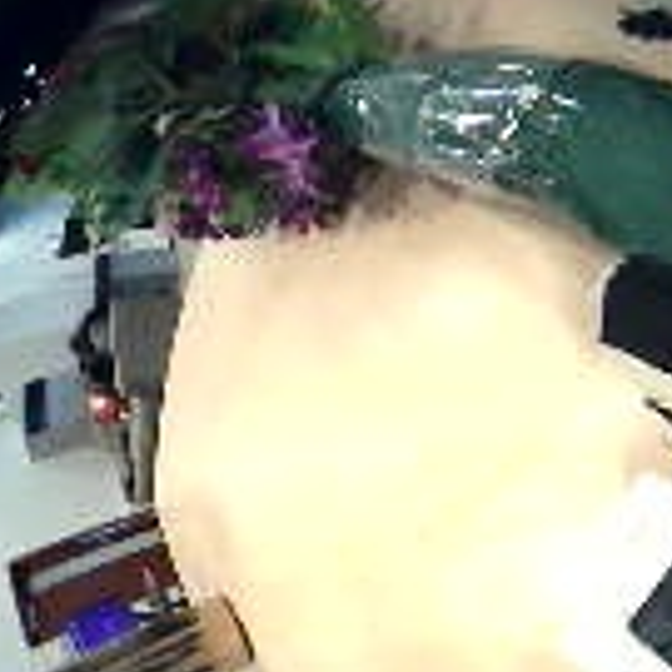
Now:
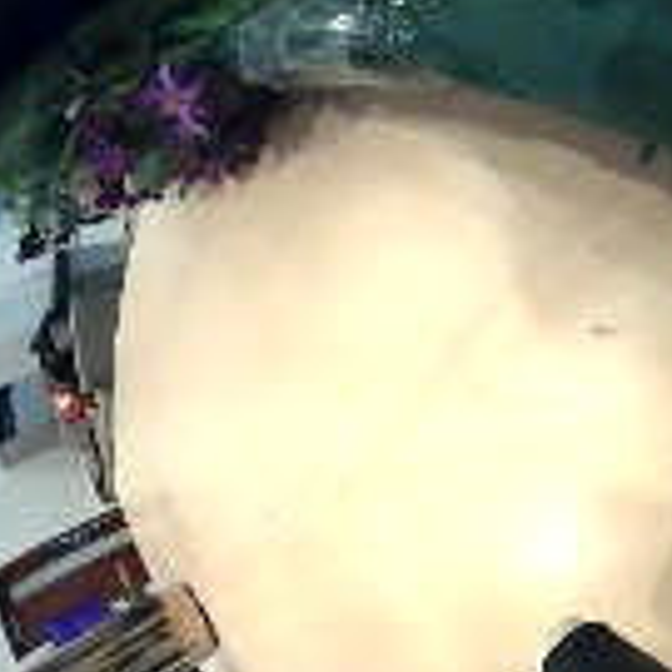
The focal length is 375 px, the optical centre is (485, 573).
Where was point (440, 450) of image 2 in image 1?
[504, 511]
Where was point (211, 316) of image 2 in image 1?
[278, 353]
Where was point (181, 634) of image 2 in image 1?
[212, 649]
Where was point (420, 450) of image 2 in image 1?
[485, 509]
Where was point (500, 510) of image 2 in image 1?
[554, 566]
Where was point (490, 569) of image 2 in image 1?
[540, 616]
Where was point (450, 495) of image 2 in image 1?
[510, 550]
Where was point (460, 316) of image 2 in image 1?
[531, 399]
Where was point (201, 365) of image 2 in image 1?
[264, 398]
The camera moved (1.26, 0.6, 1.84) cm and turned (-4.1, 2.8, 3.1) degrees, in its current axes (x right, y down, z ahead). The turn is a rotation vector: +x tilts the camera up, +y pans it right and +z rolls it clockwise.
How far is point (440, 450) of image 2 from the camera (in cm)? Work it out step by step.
In image 1: (504, 511)
Lens distortion: small
Without the rotation = (504, 511) rotated by (4.1, -2.8, -3.1) degrees = (482, 483)
Shift in x = 482 − 440 = 42 px
Pixels from centre = 482 − 485 = -3 px
Depth = (focal length × move right − pixels from centre × move ahead) / shift = (375 × 1.26 − (-3) × 1.84) / 42 = (472.5 − (-5.52)) / 42 = 478.02 / 42 = 11.4 cm
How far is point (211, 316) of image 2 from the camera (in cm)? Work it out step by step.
In image 1: (278, 353)
Lens distortion: too large to triangulate
Estimated depth ≈ 14.8 cm
